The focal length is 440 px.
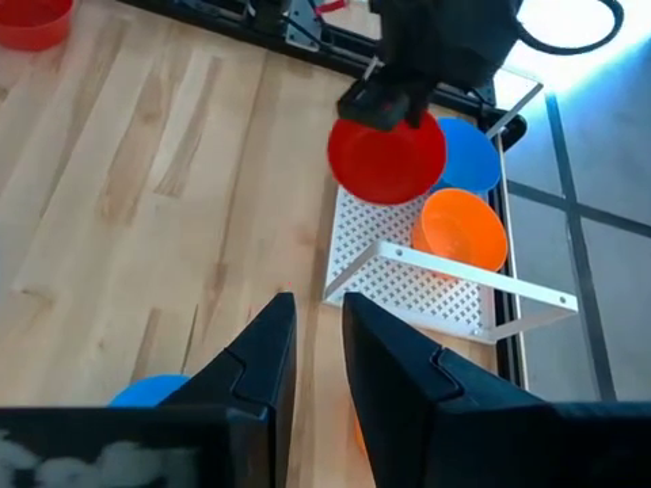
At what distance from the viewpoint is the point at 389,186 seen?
0.49 m

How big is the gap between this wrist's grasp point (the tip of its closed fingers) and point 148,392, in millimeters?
313

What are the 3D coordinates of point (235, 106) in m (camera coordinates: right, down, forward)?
(-0.120, -0.182, 0.574)

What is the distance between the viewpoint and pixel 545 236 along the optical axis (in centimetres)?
194.0

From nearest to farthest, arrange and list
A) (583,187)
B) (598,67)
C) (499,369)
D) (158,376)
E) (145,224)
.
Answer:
(158,376), (145,224), (499,369), (583,187), (598,67)

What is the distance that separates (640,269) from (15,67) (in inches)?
93.73

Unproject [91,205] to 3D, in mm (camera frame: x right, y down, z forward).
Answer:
(-251, -42, 452)

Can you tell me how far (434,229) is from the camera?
0.59 m

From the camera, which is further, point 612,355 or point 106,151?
point 612,355

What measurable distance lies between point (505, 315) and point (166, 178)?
440mm

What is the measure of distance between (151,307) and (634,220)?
239.7 cm

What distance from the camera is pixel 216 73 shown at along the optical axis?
587mm

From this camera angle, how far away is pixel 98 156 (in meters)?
0.48

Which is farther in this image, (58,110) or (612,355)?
(612,355)

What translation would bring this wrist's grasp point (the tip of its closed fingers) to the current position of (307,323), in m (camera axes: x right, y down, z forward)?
(-0.022, 0.068, 0.374)

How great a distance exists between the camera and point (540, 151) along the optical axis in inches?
85.61

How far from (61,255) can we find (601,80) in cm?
301.5

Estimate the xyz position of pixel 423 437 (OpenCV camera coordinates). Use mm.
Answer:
(14, 29, 67)

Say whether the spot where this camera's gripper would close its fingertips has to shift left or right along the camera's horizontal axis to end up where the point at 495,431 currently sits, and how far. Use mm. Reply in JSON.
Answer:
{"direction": "right", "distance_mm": 18}

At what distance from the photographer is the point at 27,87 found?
482 mm

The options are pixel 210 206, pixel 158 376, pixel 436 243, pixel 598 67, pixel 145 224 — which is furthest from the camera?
pixel 598 67

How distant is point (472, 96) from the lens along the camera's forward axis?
71.6 cm

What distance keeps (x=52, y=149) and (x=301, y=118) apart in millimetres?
312

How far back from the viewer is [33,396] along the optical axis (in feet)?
1.20

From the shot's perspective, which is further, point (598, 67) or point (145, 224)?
point (598, 67)

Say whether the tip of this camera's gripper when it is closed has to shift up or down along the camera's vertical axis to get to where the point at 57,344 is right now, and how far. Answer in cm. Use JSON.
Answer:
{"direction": "down", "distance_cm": 7.6}

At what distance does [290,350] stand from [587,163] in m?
2.56
